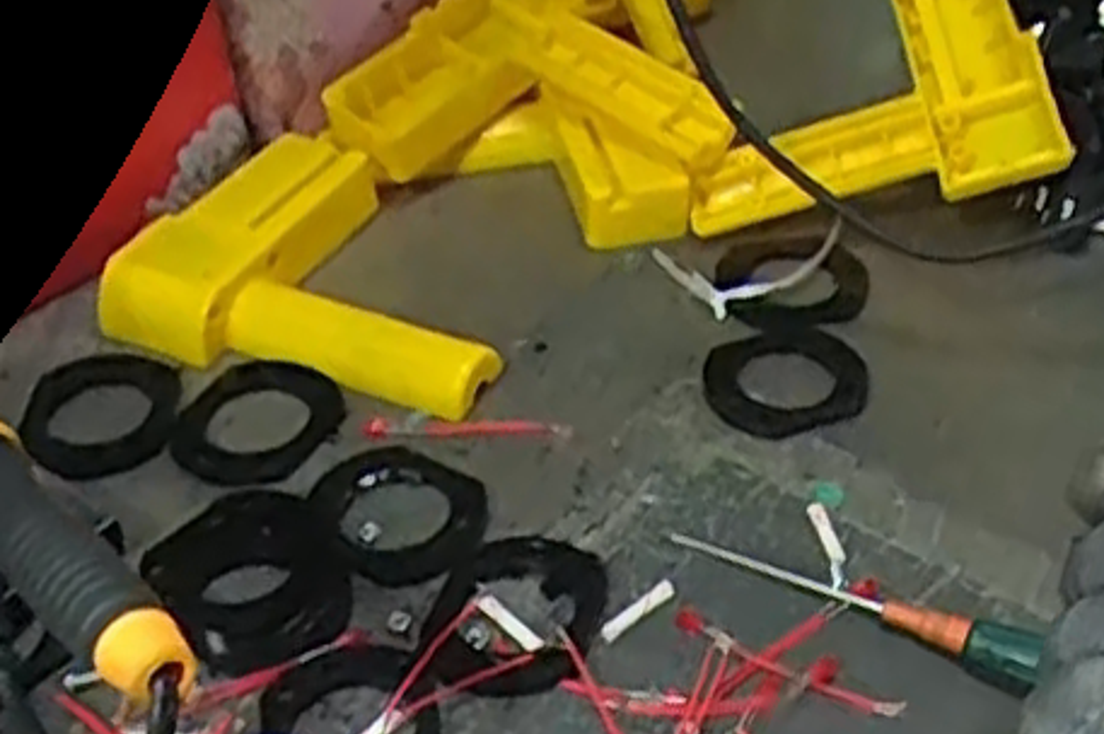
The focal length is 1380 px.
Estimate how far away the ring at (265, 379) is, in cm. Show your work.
Opposite edges: (175, 423), (341, 423)
Physical size ~ 5.8 cm
Apparent size = 341 - 175 = 166 px
Distance from the camera = focal length * physical size / apparent size = 1380 * 5.8 / 166 = 48.2 cm
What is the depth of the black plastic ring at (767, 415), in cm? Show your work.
Opposite edges: (708, 406), (863, 359)
Physical size ~ 5.8 cm
Apparent size = sqrt((863 - 708)**2 + (406 - 359)**2) = 162 px
Distance from the camera = focal length * physical size / apparent size = 1380 * 5.8 / 162 = 49.4 cm
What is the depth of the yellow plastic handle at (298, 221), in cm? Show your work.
Opposite edges: (99, 279), (502, 359)
Physical size ~ 15.5 cm
Apparent size = sqrt((502 - 99)**2 + (359 - 279)**2) = 411 px
Distance from the camera = focal length * physical size / apparent size = 1380 * 15.5 / 411 = 52.0 cm
